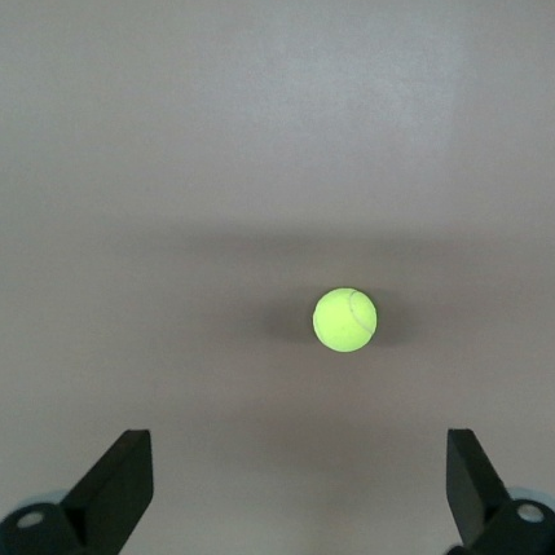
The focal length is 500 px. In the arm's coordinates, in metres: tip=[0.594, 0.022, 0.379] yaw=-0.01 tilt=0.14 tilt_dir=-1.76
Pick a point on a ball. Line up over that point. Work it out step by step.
Ball: at (344, 320)
Going straight down, the gripper lands at: (331, 228)
Gap right in the image ≈ 0.013 m
Gap up in the image ≈ -0.074 m
Image right, in the arm's axes = (cos(yaw), sin(yaw)) = (cos(-0.01), sin(-0.01)) = (1.000, -0.010)
Image up, in the arm's axes = (-sin(yaw), cos(yaw)) = (0.010, 1.000)
Move = gap right · image right + gap up · image up = 0.013 · (1.000, -0.010) + (-0.074) · (0.010, 1.000) = (0.012, -0.074) m
Target = tip + move = (0.594, 0.022) + (0.012, -0.074) = (0.606, -0.052) m
Distance to move = √(0.012² + (-0.074)²) = 0.075 m
Lined up to begin with (within 0.02 m)? 0.075 ≥ 0.02, so no
